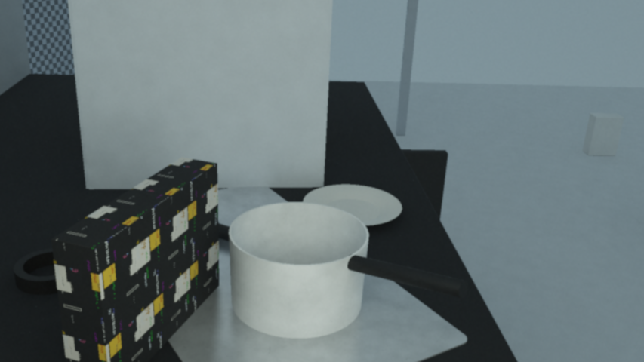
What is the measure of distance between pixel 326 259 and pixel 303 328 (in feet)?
0.599

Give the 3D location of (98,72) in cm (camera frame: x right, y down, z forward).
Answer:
(-42.3, -20.6, 125.4)

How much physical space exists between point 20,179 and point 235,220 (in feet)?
2.086

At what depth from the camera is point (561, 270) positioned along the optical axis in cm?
277.5

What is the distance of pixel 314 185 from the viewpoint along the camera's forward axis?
1401 millimetres

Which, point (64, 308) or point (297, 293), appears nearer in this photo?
point (64, 308)

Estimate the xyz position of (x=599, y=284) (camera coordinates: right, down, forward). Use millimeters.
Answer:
(1113, 417, 2680)

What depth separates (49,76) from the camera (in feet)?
7.054

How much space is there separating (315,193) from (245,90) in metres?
0.247

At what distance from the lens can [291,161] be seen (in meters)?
1.374

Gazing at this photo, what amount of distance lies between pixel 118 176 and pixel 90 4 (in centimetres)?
33.9

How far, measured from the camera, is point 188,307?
932 mm

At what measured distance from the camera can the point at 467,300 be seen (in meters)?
1.021

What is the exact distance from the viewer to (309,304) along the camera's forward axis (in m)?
0.888

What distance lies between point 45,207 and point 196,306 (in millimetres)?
470

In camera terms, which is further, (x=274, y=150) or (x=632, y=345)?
(x=632, y=345)

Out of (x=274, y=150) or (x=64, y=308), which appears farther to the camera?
(x=274, y=150)

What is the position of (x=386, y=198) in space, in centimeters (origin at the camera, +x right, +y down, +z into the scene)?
(12.8, 3.5, 132.4)

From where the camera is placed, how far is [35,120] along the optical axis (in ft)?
5.678

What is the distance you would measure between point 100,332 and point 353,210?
637 mm

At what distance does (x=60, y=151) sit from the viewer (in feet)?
5.024

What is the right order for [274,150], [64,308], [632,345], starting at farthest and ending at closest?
[632,345] > [274,150] > [64,308]

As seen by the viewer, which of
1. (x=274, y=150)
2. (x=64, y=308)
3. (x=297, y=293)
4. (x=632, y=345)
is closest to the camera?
(x=64, y=308)
